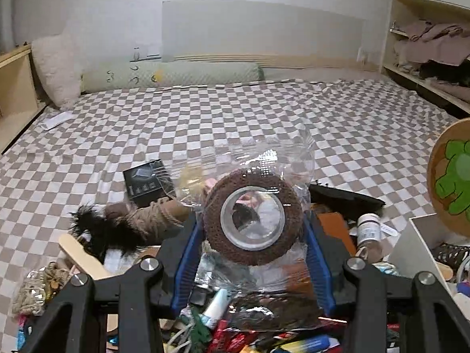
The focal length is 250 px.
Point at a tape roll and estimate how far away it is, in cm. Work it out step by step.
Location: (224, 236)
Opposite edges: (211, 190), (293, 243)
Apparent size = √((293 - 211)² + (243 - 190)²) = 98 px
Actual size ≈ 4.4 cm
Depth = focal length · actual size / apparent size = 250 · 4.4 / 98 = 11.2 cm
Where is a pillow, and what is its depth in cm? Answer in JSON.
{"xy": [53, 53], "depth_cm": 70.8}
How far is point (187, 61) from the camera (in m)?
1.13
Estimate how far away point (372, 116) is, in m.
0.92
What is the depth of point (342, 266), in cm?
7.7
